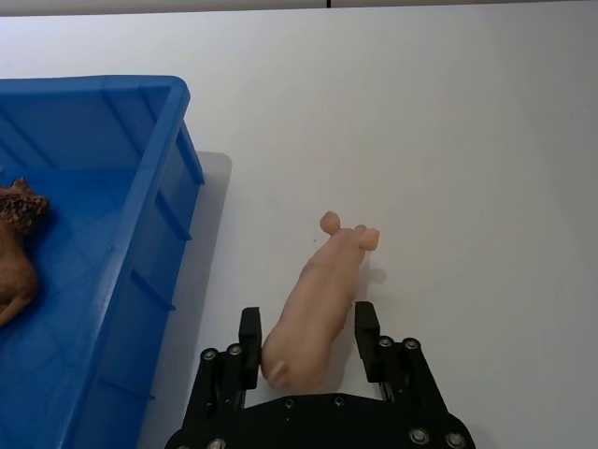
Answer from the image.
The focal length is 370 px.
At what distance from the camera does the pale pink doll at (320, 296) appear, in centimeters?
17.0 cm
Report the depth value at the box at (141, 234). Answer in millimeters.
168 mm
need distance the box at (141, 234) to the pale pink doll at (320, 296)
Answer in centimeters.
8.7 cm
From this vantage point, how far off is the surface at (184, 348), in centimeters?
20.3 cm
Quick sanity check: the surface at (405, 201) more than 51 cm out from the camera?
Nope
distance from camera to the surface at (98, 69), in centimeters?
36.1 cm
